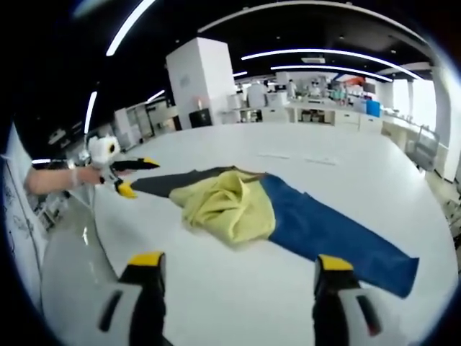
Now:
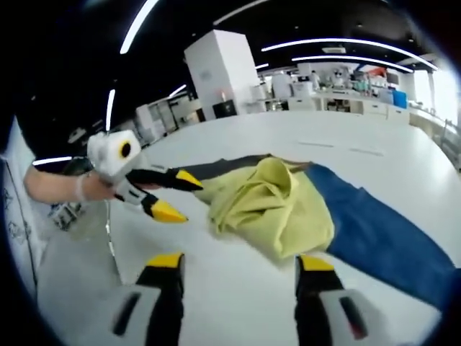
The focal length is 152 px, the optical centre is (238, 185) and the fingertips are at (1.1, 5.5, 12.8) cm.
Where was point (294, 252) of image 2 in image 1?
[242, 239]
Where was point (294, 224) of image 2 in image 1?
[244, 220]
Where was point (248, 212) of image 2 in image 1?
[211, 212]
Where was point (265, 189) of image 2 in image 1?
[223, 195]
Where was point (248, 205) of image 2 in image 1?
[211, 206]
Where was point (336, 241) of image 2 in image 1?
[276, 232]
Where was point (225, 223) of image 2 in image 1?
[195, 220]
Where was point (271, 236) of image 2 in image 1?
[226, 228]
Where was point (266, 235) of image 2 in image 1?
[223, 228]
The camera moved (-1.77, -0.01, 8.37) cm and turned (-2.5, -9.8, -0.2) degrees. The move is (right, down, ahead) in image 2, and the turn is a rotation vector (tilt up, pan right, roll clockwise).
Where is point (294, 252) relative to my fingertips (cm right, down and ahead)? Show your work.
Match in image 1: (242, 239)
Lens distortion: too large to triangulate
Depth by eye ~ 15.9 cm
Right of the camera ~ 6.8 cm
Down from the camera ~ 7.9 cm
From the fingertips = (right, down, depth) - fingertips = (6.8, 7.9, 15.9) - (1.1, 5.5, 12.8) = (5.7, 2.4, 3.1) cm
Would the fingertips close on that exact spot? no
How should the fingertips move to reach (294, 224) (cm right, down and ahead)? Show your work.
Match in image 1: (244, 220)
Lens distortion: too large to triangulate
Depth by eye ~ 19.3 cm
Right of the camera ~ 7.7 cm
Down from the camera ~ 5.3 cm
From the fingertips = (right, down, depth) - fingertips = (7.7, 5.3, 19.3) - (1.1, 5.5, 12.8) = (6.6, -0.2, 6.5) cm
Would the fingertips close on that exact spot? no
